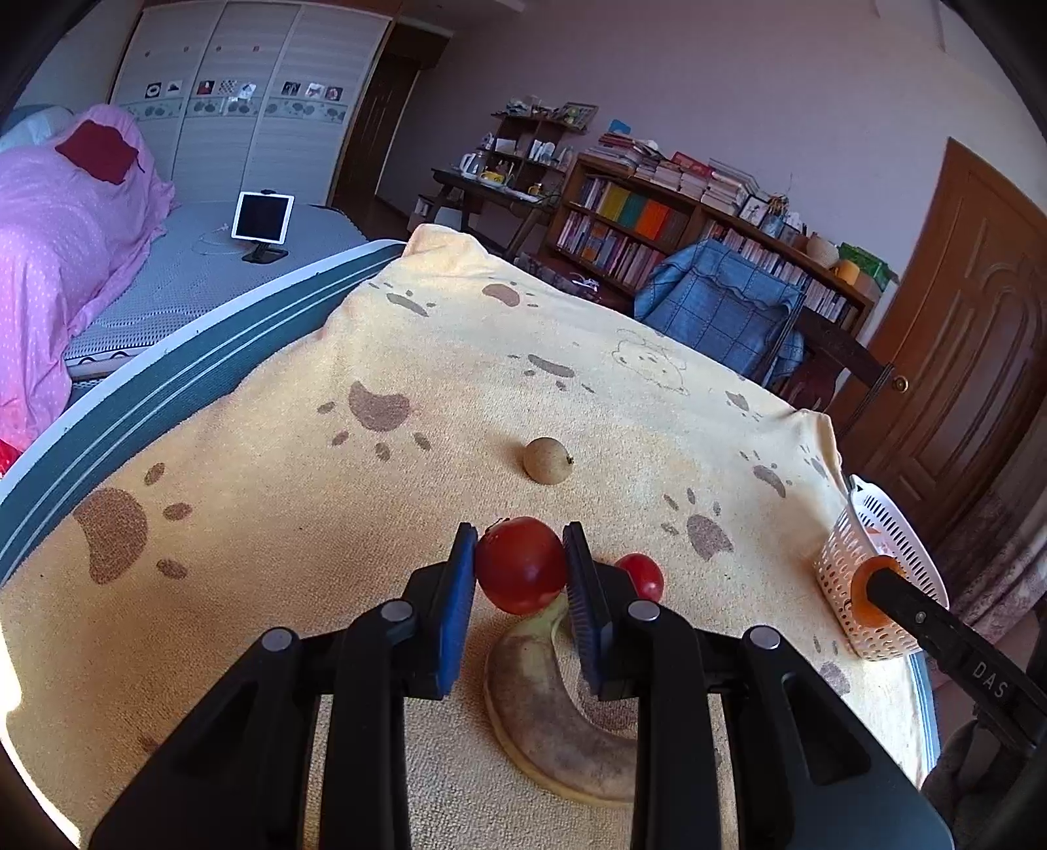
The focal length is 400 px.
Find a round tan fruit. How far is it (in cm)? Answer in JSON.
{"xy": [547, 459], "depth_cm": 22.4}
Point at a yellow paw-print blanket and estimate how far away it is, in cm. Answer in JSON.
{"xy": [295, 524], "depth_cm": 15.3}
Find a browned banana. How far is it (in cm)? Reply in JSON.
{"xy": [557, 726], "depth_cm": 10.8}
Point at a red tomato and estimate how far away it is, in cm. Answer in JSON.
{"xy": [521, 574], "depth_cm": 10.8}
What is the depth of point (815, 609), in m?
0.227
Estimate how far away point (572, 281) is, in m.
1.586
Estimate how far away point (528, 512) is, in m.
0.213
